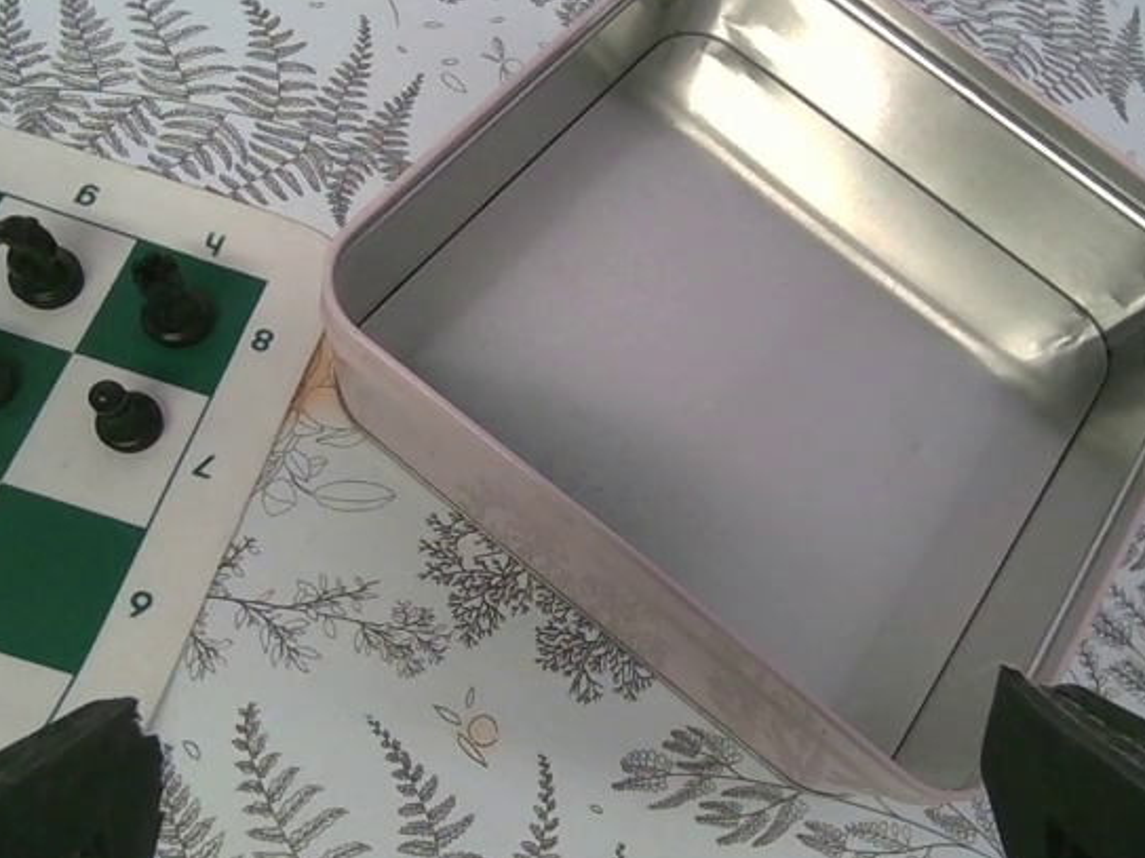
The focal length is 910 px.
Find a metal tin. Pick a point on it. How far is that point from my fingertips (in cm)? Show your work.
Where the fingertips would meet: at (591, 747), depth ≈ 9.5 cm
Metal tin: at (777, 317), depth ≈ 27.7 cm
Ahead = object depth − fingertip depth = 27.7 − 9.5 = 18.2 cm
Right of the fingertips ≈ 6.0 cm
Down from the fingertips ≈ -6.7 cm
Total distance = √(ahead² + right² + down²) = √(18.2² + 6.0² + (-6.7)²) = 20.3 cm
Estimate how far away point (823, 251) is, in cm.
28.8
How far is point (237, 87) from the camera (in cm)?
27.1
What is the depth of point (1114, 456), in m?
0.245
